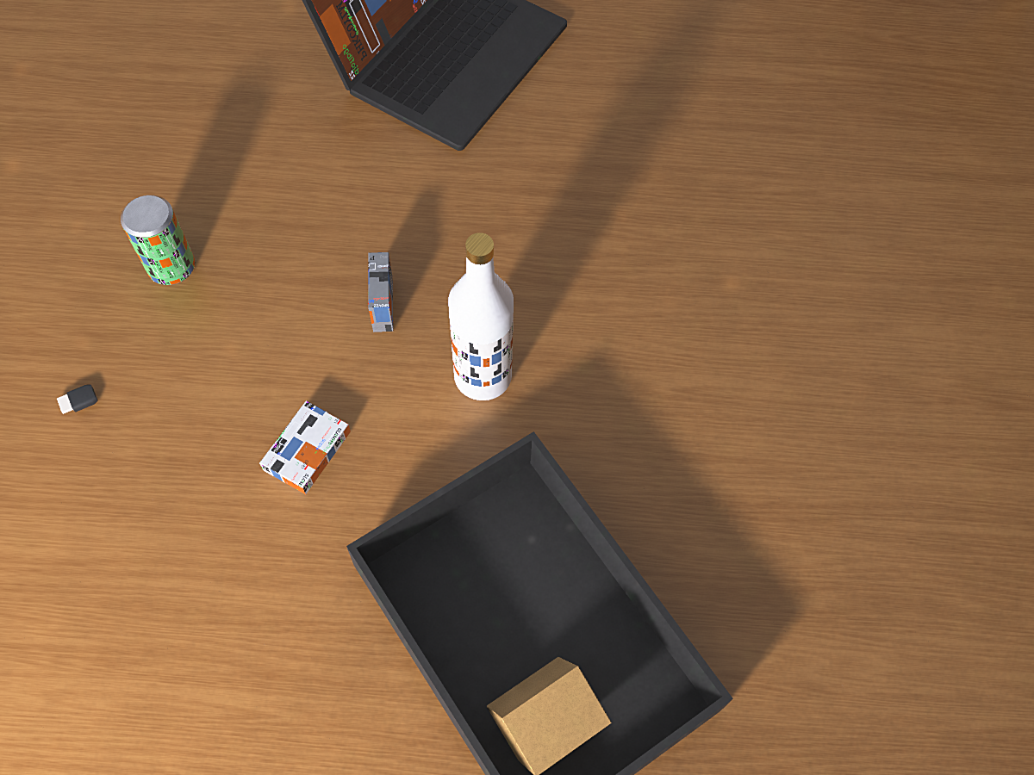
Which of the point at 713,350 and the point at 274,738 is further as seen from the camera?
the point at 713,350

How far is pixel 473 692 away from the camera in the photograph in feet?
4.027

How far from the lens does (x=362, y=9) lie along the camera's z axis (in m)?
1.587

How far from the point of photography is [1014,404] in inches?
55.46

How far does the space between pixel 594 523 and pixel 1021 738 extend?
0.539 meters

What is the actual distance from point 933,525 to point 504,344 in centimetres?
57.7

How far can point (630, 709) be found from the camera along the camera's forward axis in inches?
48.09

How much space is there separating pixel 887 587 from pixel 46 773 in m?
0.988

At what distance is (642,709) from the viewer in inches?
48.12

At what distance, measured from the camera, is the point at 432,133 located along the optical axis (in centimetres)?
158.3

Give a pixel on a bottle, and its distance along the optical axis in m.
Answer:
[481,325], 1.229 m

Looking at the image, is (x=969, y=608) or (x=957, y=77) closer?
(x=969, y=608)

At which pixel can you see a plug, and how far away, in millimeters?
(77, 399), 1375 millimeters

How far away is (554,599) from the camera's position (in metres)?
1.278

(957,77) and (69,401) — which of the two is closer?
(69,401)

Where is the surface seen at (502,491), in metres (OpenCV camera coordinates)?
(-0.018, 0.129, 1.339)

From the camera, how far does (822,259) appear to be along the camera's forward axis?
1.506 m

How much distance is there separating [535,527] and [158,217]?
0.621m

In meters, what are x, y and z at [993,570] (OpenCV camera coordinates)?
(0.579, 0.223, 1.306)
